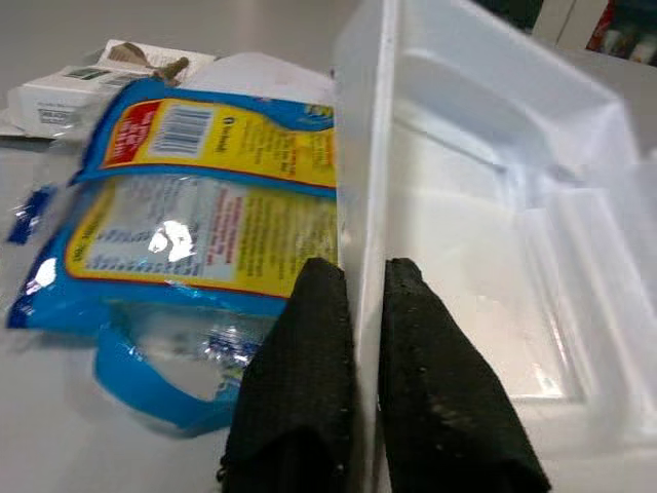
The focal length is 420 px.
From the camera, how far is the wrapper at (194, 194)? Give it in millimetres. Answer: 118 mm.
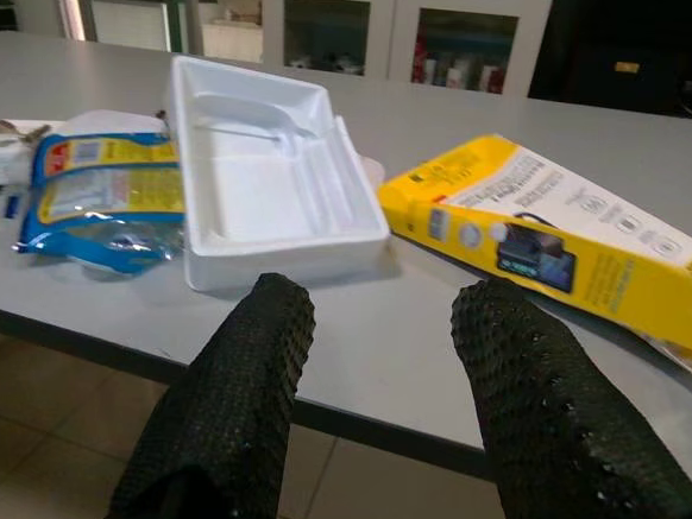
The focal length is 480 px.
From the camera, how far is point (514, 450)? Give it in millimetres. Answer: 73 mm.
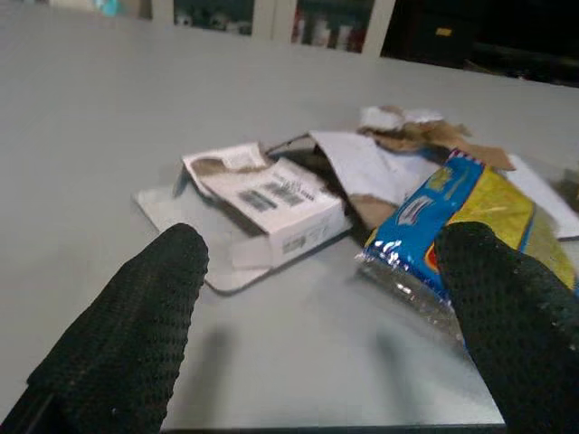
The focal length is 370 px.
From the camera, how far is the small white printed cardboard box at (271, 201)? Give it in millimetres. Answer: 204 mm.
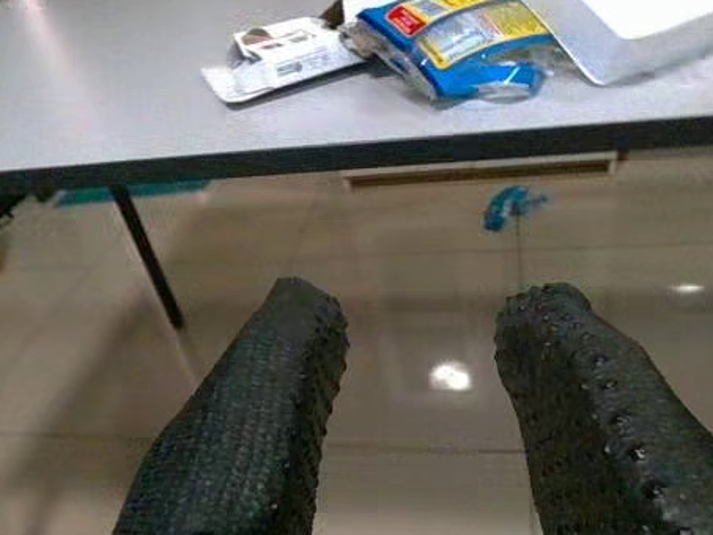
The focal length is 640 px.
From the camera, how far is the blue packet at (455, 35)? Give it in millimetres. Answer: 369 mm.
